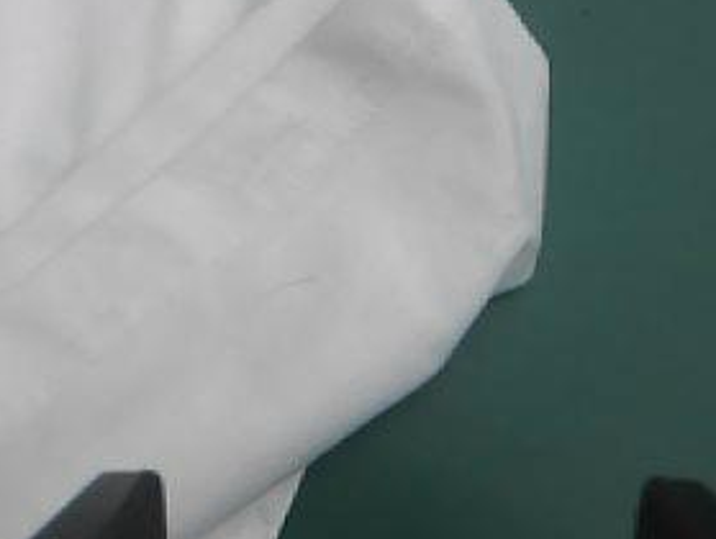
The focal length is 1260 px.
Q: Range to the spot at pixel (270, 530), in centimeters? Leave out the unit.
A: 26.7
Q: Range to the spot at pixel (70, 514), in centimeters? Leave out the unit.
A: 10.8
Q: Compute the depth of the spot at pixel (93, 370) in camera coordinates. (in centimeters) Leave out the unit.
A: 25.5
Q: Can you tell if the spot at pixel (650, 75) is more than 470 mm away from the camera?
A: No
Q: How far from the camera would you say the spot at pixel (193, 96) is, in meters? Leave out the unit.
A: 0.271
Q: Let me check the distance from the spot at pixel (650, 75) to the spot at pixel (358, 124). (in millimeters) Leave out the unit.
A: 72
